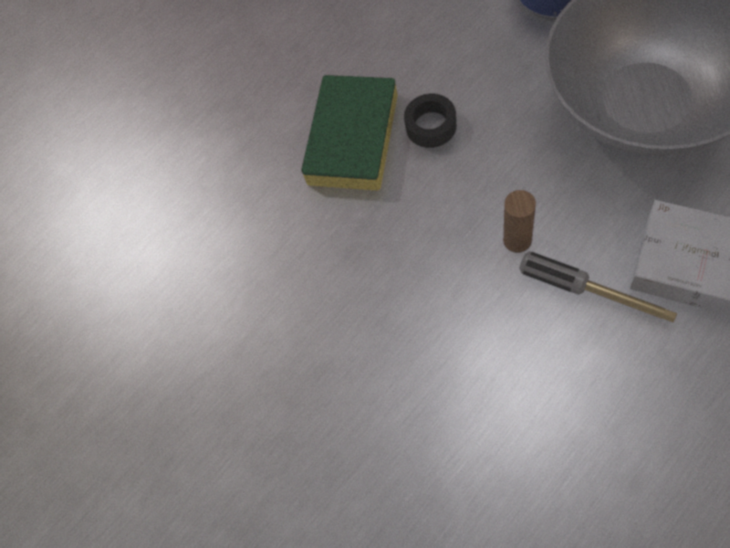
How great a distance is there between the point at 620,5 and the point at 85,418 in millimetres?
620

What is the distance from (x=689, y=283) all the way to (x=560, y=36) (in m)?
0.257

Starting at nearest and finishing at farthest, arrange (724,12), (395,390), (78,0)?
(395,390)
(724,12)
(78,0)

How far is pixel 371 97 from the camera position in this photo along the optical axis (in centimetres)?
75.4

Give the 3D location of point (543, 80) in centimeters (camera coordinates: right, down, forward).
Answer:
(17.4, -18.8, 76.5)

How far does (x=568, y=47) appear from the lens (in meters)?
0.734

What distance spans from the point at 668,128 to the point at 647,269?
0.523 ft

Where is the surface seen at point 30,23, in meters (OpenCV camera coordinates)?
(-0.382, -0.286, 0.898)

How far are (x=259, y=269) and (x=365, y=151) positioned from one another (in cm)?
14.7

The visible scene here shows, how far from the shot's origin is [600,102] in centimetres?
74.0

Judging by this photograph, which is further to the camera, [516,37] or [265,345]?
[516,37]

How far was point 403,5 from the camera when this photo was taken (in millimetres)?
829

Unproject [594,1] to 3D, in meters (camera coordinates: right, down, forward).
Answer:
(0.214, -0.254, 0.731)

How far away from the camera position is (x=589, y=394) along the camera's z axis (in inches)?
24.97

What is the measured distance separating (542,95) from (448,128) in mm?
102

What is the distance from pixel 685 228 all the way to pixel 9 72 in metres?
0.720

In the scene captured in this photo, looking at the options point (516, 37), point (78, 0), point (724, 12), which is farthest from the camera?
point (78, 0)

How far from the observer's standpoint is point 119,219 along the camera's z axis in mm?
770

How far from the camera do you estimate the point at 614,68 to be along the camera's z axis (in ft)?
2.471

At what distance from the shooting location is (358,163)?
0.726 metres

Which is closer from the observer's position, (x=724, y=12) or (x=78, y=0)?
(x=724, y=12)

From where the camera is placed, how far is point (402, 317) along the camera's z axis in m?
0.685
